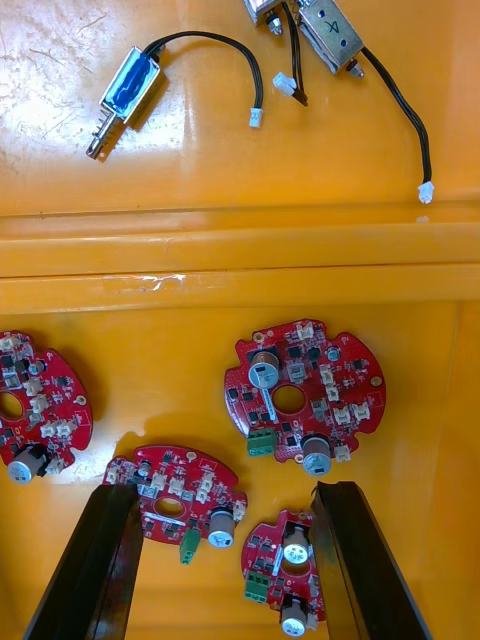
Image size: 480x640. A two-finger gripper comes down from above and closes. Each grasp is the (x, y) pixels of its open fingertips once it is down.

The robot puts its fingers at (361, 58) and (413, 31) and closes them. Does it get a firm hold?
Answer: No

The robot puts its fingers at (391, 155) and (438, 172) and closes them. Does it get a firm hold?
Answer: Yes

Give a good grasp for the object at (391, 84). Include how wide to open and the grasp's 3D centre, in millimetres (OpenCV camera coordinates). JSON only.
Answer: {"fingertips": [[370, 155], [457, 104]], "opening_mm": 45, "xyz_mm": [87, -86, 186]}

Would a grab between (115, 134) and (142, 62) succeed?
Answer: No

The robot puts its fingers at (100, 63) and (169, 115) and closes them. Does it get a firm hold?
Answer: Yes

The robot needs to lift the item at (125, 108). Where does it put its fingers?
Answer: [[96, 72], [162, 124]]

